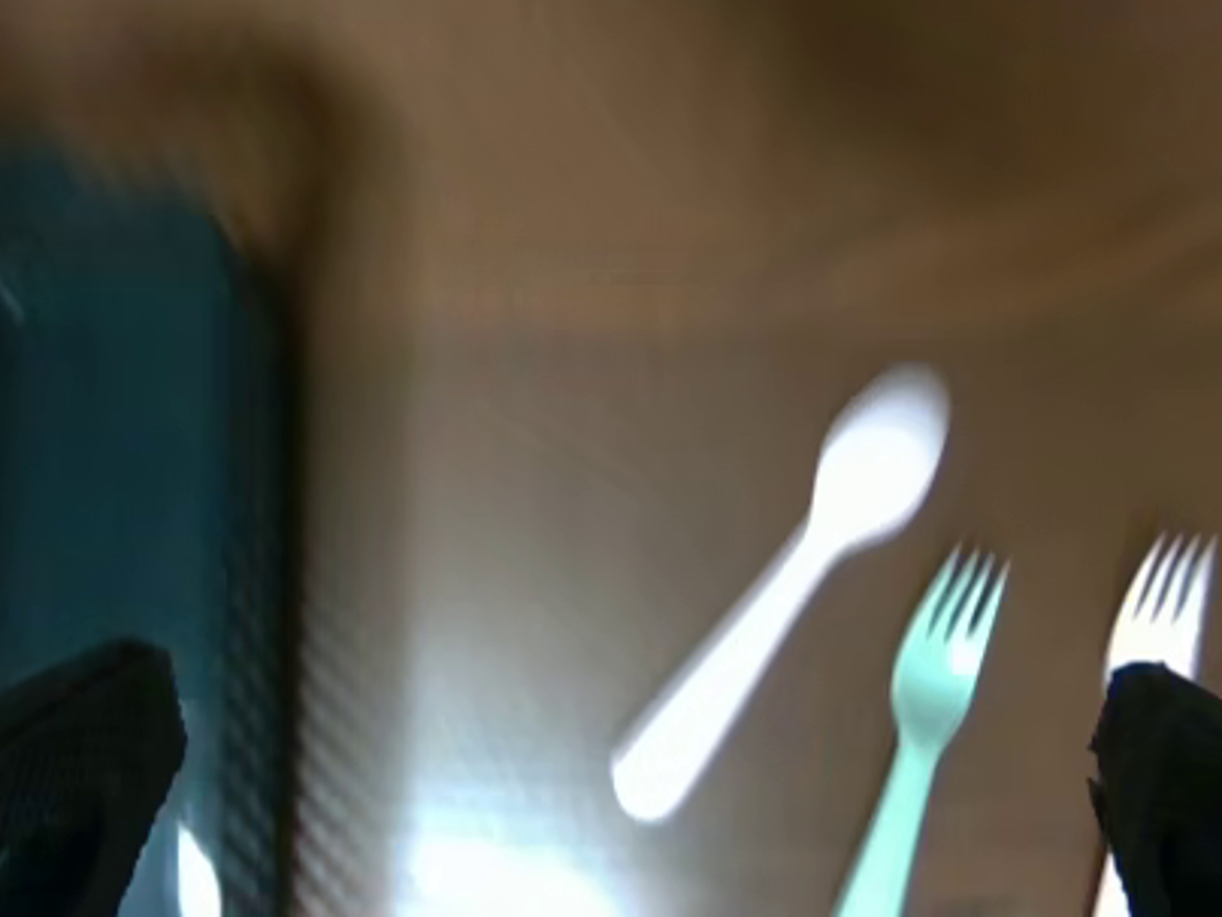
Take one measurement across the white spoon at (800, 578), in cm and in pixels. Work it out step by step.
Physical size ~ 16.7 cm
Endpoints: (642, 818), (934, 377)
Size in the image = sqrt((934 - 642)**2 + (818 - 377)**2) = 529 px
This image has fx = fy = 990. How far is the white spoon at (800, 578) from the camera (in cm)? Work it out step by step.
Distance from the camera = focal length * physical size / size in the image = 990 * 16.7 / 529 = 31.3 cm
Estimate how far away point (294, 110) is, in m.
0.32
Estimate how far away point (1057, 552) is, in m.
0.31
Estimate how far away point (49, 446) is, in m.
0.31
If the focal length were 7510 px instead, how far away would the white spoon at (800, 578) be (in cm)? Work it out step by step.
Distance from the camera = focal length * physical size / size in the image = 7510 * 16.7 / 529 = 237.1 cm
